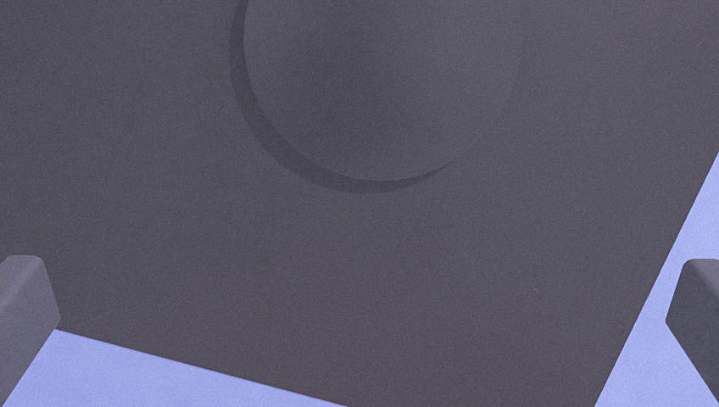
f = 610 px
In camera coordinates, point x=221, y=121 has a depth of 22 cm.
Point x=678, y=106 has a depth from the camera of 22 cm.
The camera sees point x=209, y=156 at a depth of 22 cm.
